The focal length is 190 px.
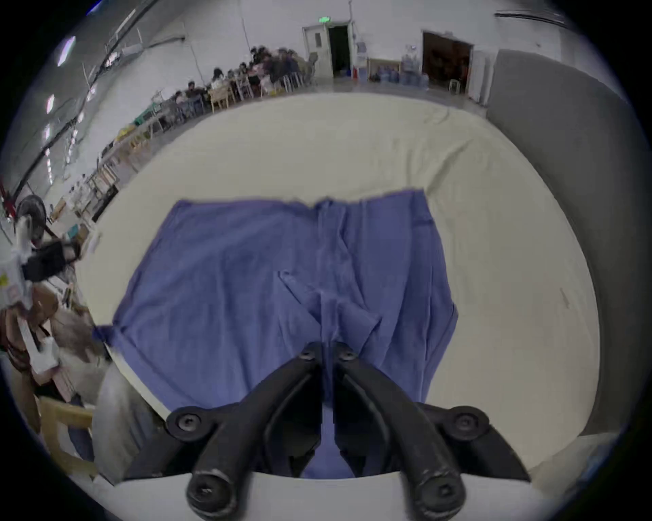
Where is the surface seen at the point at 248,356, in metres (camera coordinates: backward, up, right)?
(-0.204, -0.117, -0.095)

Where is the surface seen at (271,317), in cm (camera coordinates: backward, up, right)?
(-22.7, -7.1, -6.8)

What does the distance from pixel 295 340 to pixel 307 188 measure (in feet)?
0.87

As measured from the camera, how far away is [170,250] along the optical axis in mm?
305

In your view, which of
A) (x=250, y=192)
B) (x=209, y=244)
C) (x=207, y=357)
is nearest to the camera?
(x=207, y=357)

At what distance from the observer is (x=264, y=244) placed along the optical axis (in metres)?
0.28

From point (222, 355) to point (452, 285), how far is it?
0.31m

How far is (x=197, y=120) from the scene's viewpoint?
3.66 metres

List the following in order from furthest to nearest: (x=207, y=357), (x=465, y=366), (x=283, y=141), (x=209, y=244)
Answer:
(x=283, y=141), (x=209, y=244), (x=207, y=357), (x=465, y=366)

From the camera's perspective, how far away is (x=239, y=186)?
0.38 metres

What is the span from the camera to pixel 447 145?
0.42 m

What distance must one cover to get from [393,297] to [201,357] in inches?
10.33

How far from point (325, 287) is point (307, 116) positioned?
69.8 cm

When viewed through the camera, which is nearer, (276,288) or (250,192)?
(276,288)

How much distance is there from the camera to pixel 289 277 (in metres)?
0.25

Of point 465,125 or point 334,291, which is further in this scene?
point 465,125

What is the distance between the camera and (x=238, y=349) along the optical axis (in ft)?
0.68

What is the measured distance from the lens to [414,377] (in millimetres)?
171

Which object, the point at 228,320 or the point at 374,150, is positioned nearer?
the point at 228,320

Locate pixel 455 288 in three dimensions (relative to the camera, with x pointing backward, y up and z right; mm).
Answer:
(-218, -37, 173)

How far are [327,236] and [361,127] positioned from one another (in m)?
0.45

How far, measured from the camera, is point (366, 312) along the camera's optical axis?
0.694 feet

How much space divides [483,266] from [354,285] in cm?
20.3
